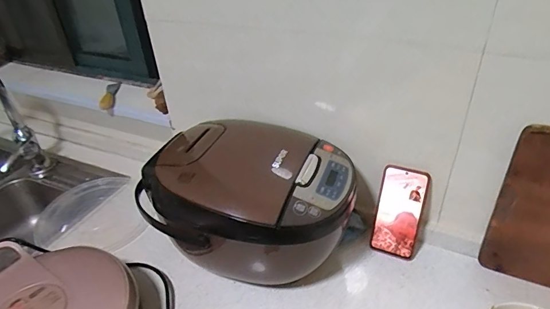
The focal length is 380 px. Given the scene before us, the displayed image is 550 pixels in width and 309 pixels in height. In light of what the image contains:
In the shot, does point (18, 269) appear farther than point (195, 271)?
No

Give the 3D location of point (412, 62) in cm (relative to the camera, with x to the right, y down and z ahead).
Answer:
(21.1, -14.1, 58.8)

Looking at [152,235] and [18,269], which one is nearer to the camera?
[18,269]

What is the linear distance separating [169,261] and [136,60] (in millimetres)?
573

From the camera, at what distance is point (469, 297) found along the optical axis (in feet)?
2.066

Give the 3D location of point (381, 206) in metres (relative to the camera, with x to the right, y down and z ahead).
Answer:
(0.192, 0.094, 0.697)

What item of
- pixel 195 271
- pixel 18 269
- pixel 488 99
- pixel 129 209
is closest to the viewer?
pixel 488 99

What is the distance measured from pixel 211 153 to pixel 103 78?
65.6cm

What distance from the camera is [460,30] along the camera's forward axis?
522mm

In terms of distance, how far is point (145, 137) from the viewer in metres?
0.963

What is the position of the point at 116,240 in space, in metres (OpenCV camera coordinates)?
(-0.316, 0.172, 0.766)

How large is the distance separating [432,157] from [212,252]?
0.417 m

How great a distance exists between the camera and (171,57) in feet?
2.756

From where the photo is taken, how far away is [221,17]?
0.715 meters

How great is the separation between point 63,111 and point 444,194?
3.331ft

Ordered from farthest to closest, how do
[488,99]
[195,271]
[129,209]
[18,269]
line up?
[129,209], [195,271], [18,269], [488,99]

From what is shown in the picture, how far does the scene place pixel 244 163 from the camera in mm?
632

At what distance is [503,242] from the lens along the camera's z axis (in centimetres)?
62.3

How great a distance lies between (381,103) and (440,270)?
312 millimetres

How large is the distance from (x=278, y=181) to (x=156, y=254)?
297 mm

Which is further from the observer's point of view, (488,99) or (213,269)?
(213,269)

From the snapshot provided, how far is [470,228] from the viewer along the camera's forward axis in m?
0.671

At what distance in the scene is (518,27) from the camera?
490mm
